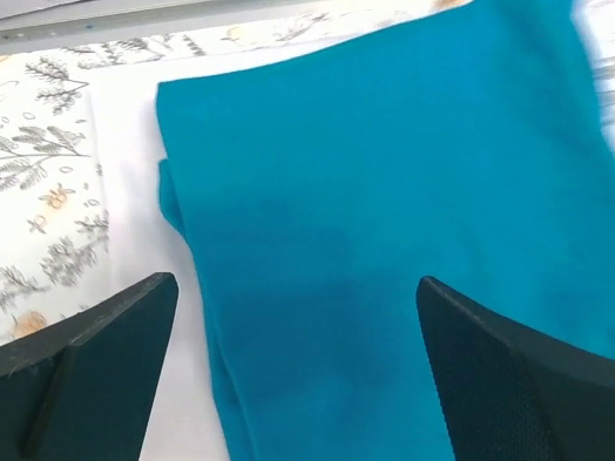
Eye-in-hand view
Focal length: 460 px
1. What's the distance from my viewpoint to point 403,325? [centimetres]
21.7 centimetres.
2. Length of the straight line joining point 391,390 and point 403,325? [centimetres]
3.0 centimetres.
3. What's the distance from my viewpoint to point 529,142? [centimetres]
23.0 centimetres.
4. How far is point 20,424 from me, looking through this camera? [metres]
0.068 metres.
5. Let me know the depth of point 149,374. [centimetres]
12.6 centimetres.
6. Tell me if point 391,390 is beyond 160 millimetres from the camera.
Yes.
